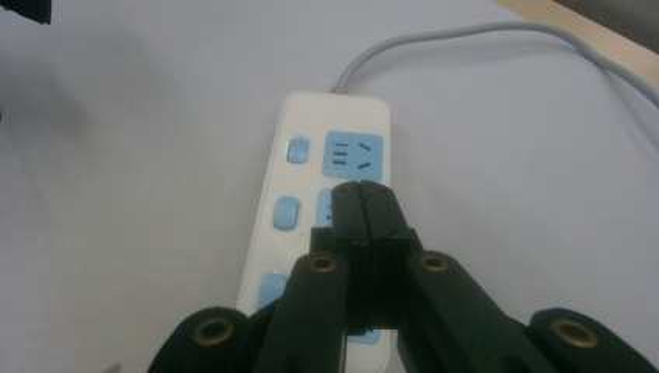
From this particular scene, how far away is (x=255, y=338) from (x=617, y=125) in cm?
31.6

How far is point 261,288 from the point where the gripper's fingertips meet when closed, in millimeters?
69

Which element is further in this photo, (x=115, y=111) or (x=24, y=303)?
(x=115, y=111)

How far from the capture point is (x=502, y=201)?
0.219 m

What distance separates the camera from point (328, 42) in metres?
0.290

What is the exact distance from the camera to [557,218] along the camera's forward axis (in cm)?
21.4

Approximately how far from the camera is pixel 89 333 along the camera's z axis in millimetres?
169

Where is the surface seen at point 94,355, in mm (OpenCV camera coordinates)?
(-115, 83, 165)

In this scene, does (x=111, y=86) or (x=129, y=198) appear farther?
(x=111, y=86)

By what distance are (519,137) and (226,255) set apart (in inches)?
8.67

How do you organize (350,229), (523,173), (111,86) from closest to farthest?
1. (350,229)
2. (523,173)
3. (111,86)

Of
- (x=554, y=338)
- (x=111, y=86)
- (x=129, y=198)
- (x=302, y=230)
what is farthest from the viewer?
(x=111, y=86)

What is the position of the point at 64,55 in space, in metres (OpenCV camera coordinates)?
(-0.212, -0.107, 0.269)

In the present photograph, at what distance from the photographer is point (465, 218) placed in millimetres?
211

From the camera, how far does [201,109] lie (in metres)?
0.246

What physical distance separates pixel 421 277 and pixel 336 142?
0.457 ft

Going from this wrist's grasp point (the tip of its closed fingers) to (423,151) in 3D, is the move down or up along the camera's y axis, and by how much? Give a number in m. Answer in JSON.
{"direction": "up", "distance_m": 0.034}

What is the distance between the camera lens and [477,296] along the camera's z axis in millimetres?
63

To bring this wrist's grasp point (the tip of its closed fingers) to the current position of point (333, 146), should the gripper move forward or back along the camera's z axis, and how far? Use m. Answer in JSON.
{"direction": "forward", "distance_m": 0.086}

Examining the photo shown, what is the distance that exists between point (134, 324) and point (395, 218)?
0.512ft

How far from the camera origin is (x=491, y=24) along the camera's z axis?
0.921ft

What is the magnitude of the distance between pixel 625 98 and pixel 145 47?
1.298 feet

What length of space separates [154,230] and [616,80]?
1.227ft

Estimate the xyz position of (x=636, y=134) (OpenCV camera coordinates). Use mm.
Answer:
(233, -40, 253)

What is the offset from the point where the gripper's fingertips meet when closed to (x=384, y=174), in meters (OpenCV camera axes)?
(0.023, -0.015, 0.078)

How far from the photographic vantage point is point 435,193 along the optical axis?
22.0 cm

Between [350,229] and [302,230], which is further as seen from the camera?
[302,230]
